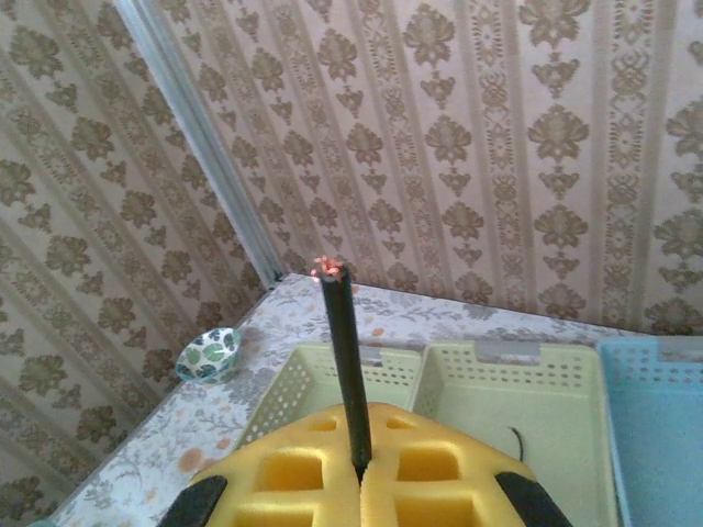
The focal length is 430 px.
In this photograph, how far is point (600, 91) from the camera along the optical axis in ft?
1.508

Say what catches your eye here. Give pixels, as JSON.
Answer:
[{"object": "black cable", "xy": [343, 363]}]

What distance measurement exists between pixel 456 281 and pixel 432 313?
2.76 inches

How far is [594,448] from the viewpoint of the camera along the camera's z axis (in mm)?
484

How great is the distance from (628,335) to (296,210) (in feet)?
2.000

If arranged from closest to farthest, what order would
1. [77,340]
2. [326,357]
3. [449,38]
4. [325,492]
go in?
1. [325,492]
2. [449,38]
3. [326,357]
4. [77,340]

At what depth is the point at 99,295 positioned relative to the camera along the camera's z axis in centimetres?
73.5

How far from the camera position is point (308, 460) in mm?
72

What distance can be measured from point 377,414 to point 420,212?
0.636m

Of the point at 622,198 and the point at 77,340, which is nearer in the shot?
the point at 622,198

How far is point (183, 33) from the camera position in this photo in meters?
0.720

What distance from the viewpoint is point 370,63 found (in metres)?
0.581

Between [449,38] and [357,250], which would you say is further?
[357,250]

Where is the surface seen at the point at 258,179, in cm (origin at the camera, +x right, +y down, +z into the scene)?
(-19.4, -16.9, 86.8)

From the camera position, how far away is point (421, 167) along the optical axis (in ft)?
2.119

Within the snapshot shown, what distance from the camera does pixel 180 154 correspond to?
0.827 meters

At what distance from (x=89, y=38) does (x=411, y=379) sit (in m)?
0.730

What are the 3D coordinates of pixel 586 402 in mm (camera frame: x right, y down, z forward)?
(292, 176, 536)
